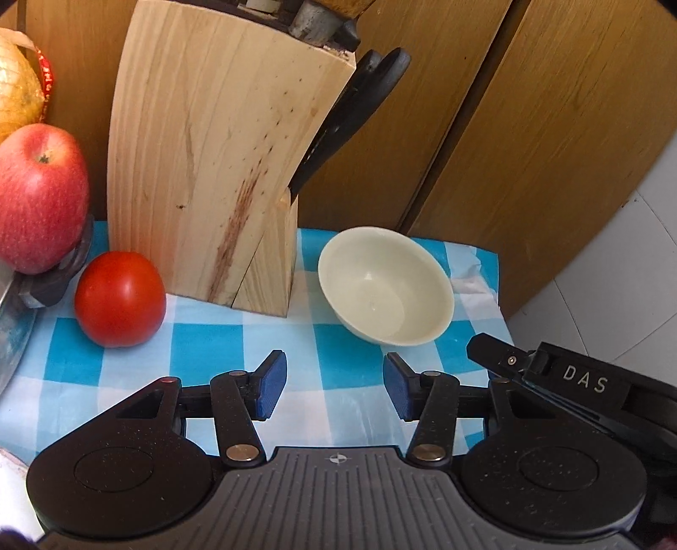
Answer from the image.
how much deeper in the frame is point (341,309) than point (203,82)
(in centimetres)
Around 14.5 cm.
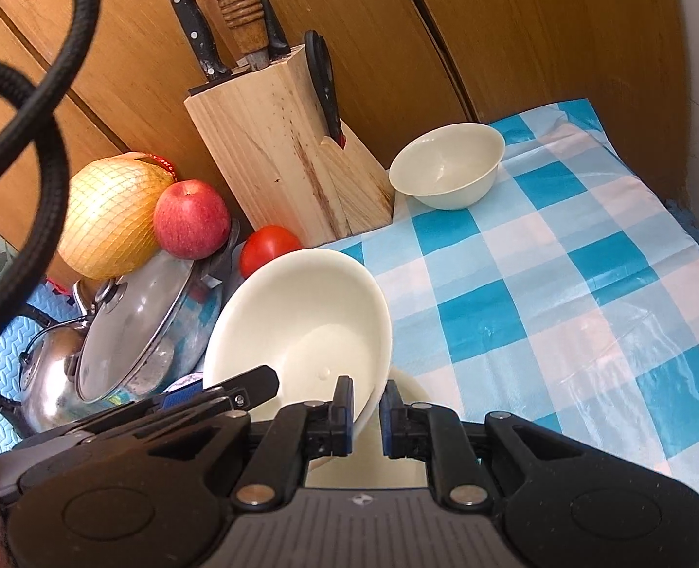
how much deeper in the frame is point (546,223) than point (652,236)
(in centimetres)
Around 6.3 cm.
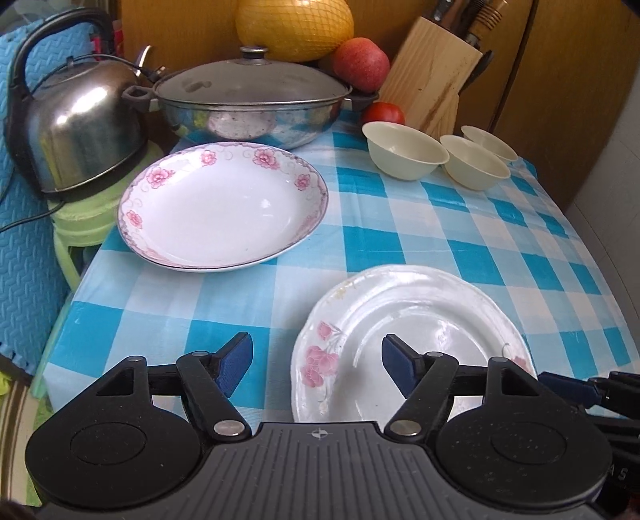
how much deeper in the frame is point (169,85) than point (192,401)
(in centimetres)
Around 21.4 cm.
